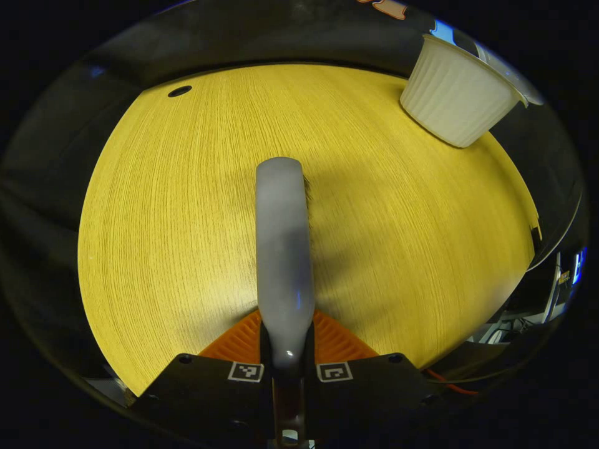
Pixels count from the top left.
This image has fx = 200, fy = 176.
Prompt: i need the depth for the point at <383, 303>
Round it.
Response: 15 cm

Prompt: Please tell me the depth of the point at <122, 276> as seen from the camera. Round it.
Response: 13 cm

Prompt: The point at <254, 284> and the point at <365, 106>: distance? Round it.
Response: 28 cm

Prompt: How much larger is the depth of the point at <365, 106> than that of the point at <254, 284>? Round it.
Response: 8 cm

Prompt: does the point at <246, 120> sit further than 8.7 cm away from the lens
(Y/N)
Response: Y

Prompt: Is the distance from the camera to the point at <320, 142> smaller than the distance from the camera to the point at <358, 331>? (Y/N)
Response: N

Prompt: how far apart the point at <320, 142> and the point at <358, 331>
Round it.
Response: 20 cm

